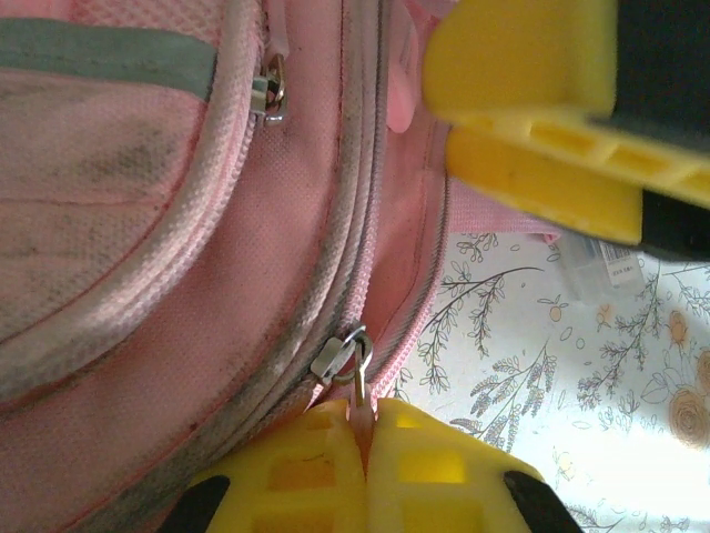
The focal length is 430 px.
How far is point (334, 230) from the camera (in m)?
0.093
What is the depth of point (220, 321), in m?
0.080
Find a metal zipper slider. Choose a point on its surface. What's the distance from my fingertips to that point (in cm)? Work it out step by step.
Where the fingertips would meet: pixel (367, 425), depth: about 9.4 cm
Metal zipper slider: pixel (270, 102), depth: about 9.4 cm
Forward = object depth - fingertip depth = 9.4 - 9.4 = 0.0 cm
Right of the fingertips: about -2.1 cm
Down from the fingertips: about -7.0 cm
Total distance = sqrt(forward^2 + right^2 + down^2) = sqrt(0.0^2 + (-2.1)^2 + (-7.0)^2) = 7.3 cm
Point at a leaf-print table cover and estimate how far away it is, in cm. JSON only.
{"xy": [592, 391], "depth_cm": 23.0}
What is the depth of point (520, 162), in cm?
13.2
